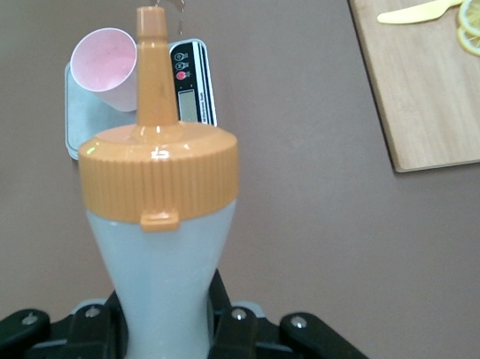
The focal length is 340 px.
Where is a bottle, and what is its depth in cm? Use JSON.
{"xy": [159, 174], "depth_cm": 8.5}
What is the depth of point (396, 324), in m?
0.37
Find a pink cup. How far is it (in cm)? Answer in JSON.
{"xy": [104, 57], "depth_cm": 37.8}
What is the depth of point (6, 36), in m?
0.55
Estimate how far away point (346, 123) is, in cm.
42.5
